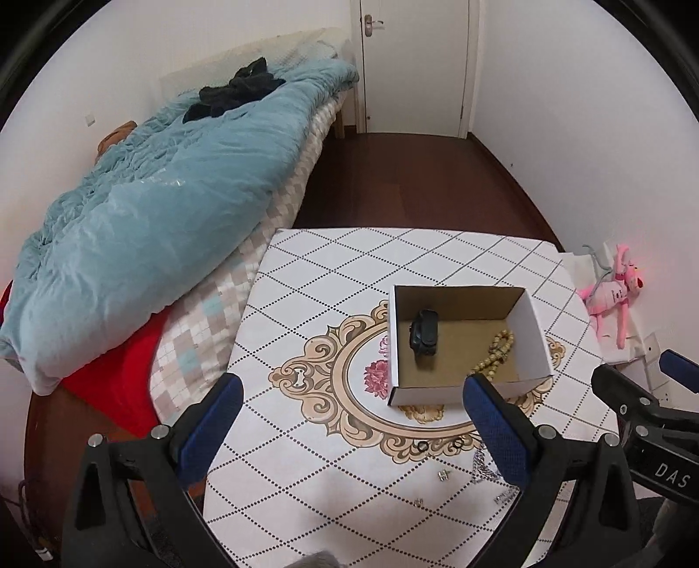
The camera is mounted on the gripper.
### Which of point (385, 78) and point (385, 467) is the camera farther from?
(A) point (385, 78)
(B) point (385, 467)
(A)

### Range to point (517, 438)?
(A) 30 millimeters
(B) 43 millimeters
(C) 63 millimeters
(C)

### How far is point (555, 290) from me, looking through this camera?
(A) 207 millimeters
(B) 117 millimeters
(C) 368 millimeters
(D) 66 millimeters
(C)

